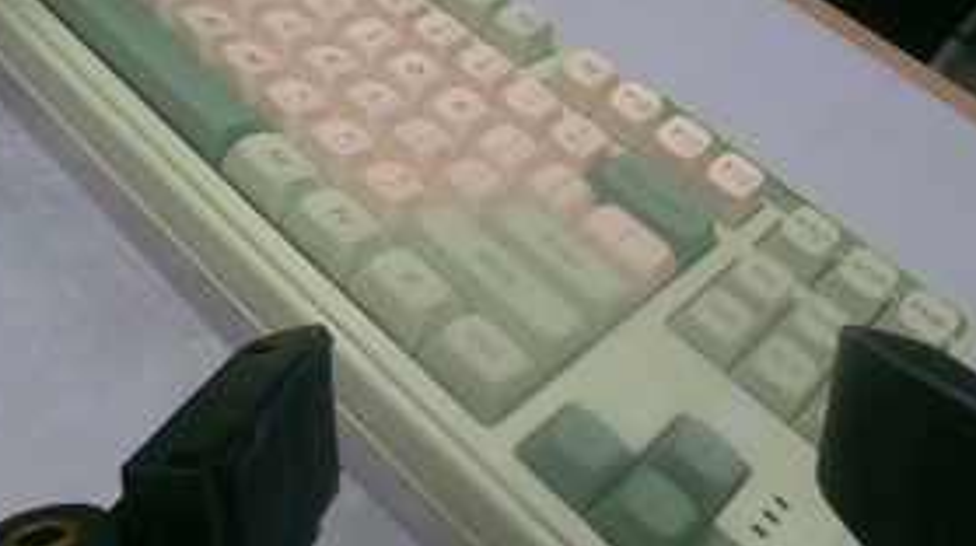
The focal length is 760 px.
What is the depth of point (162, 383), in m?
0.168
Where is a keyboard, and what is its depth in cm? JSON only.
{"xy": [442, 187], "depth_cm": 19.4}
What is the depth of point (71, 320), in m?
0.171
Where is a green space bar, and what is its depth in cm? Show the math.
Position in the image: (159, 64)
Edges: (98, 56), (141, 11)
Size in the image = √((141 − 98)² + (56 − 11)²) = 62 px
True size ≈ 1.7 cm
Depth = focal length × true size / size in the image = 760 × 1.7 / 62 = 20.8 cm
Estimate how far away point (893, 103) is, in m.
0.383
